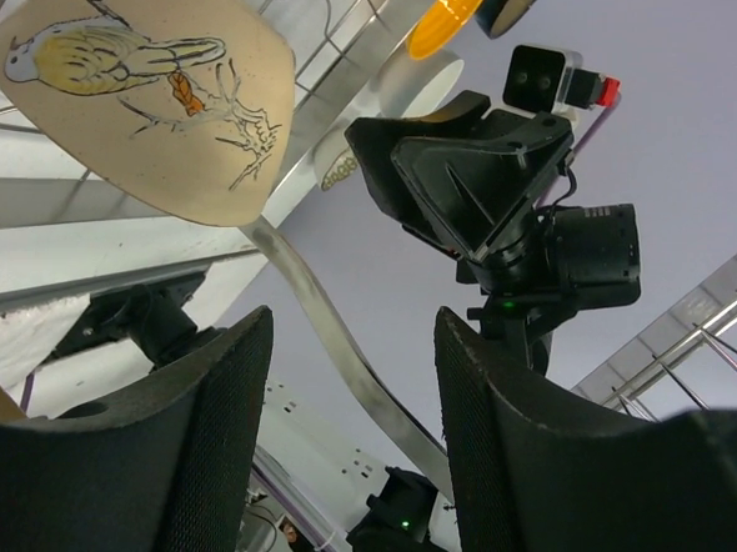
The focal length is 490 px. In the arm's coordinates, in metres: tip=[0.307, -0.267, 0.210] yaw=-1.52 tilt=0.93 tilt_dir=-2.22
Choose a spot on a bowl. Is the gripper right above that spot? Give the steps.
Bowl: at (143, 90)
Where the gripper would land: (189, 176)
Offset right in the image ≈ 0.008 m (as if seen from straight overhead; perspective puts the point's pixel left of the landing spot)
Offset up in the image ≈ 0.017 m
Image right, in the arm's axes = (cos(yaw), sin(yaw)) = (cos(-1.52), sin(-1.52)) = (0.051, -0.999)
Image up, in the arm's axes = (-sin(yaw), cos(yaw)) = (0.999, 0.051)
Move = offset right × image right + offset up × image up = 0.008 × (0.051, -0.999) + 0.017 × (0.999, 0.051) = (0.017, -0.007) m
New position = tip + move = (0.307, -0.267) + (0.017, -0.007) = (0.324, -0.274) m
Length of the move = √(0.017² + (-0.007)²) = 0.018 m
Lined up (within 0.02 m)? 0.018 < 0.02, so yes
